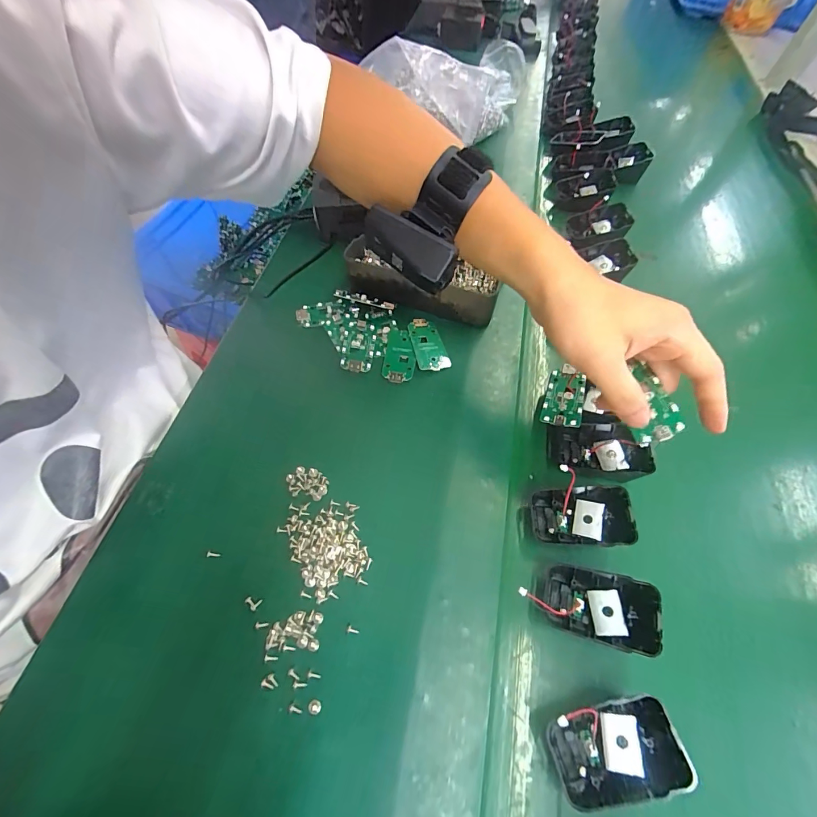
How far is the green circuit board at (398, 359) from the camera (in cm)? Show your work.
Opposite edges: (404, 329), (395, 383)
Actual size: about 5.4 cm
Size in the image = sqrt((404 - 395)^2 + (383 - 329)^2) = 55 px
Focal length: about 400 px
Depth = focal length * actual size / size in the image = 400 * 5.4 / 55 = 39.3 cm
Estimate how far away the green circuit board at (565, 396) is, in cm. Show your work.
Opposite edges: (565, 365), (565, 427)
Actual size: about 5.5 cm
Size in the image = 427 - 365 = 62 px
Depth = focal length * actual size / size in the image = 400 * 5.5 / 62 = 35.5 cm
